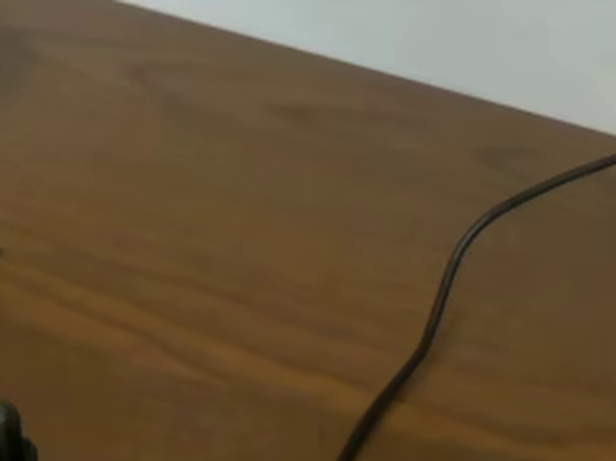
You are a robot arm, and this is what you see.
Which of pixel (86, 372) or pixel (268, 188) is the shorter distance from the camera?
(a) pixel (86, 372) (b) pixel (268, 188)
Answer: a
